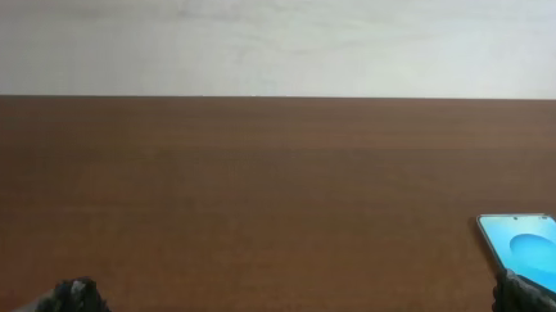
Estimate the camera's range to the spot at pixel (103, 52). Answer in centimetres. Round it.
That's 60 cm.
camera to the spot at pixel (295, 130) distance pls
Answer in centimetres. Round it.
The depth is 53 cm.
Depth to the spot at pixel (35, 189), please. Answer in centimetres. Round it.
I'd estimate 43 cm.
what is distance of the spot at pixel (258, 182) to the camera
Answer in centimetres. Round it.
I'd say 43 cm.
Camera-to-spot at pixel (450, 12) range in centimetres? Round it.
Looks like 54 cm.
